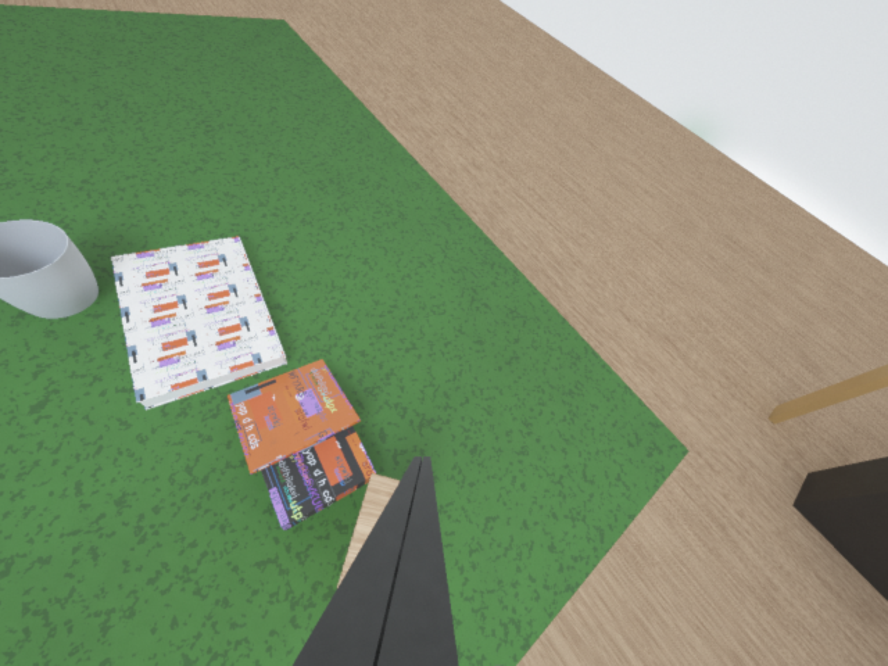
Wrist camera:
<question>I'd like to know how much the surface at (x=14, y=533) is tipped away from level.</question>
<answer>0°</answer>
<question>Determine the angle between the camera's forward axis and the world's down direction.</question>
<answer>36°</answer>
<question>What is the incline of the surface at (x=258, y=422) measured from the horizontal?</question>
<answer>21°</answer>
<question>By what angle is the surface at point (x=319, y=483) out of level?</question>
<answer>0°</answer>
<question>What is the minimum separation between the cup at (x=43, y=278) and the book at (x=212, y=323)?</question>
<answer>2.1 centimeters</answer>
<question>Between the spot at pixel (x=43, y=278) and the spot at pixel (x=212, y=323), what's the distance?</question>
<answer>16.8 centimeters</answer>
